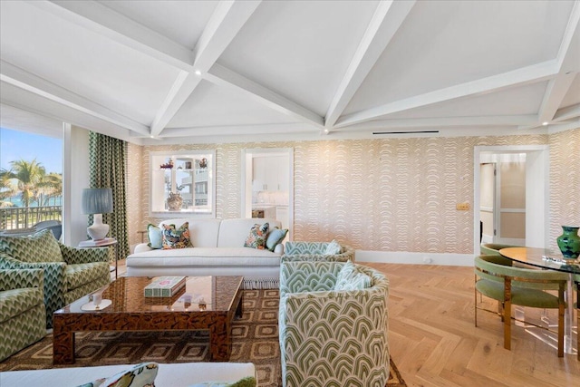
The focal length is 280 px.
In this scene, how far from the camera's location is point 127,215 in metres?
5.29

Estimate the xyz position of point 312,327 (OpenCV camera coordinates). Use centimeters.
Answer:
(13, 80, 166)

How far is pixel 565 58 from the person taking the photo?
2375 millimetres

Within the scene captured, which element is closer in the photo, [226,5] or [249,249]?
[226,5]

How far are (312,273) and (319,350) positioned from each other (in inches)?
29.9

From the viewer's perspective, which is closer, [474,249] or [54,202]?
[54,202]

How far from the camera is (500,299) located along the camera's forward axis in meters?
2.37

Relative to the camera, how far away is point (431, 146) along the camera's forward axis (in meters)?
4.96

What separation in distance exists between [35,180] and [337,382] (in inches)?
177

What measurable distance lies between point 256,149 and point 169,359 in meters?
3.99

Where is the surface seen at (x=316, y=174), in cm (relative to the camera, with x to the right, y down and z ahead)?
(51, -37, 530)

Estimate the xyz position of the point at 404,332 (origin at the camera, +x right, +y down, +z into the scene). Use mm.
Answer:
(1058, 1280, 2549)

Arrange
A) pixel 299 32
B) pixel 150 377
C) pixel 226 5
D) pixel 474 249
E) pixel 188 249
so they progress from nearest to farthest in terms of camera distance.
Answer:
pixel 150 377 < pixel 226 5 < pixel 299 32 < pixel 188 249 < pixel 474 249

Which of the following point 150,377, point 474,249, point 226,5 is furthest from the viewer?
point 474,249

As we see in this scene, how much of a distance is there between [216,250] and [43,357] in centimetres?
194

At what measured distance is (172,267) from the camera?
3.61m

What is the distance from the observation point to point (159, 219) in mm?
5793

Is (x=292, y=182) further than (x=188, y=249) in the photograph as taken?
Yes

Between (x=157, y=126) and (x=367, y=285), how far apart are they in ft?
14.4

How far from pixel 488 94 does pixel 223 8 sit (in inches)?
137

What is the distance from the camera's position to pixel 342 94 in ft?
10.5

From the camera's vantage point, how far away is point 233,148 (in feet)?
18.3

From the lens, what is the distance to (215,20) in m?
2.09
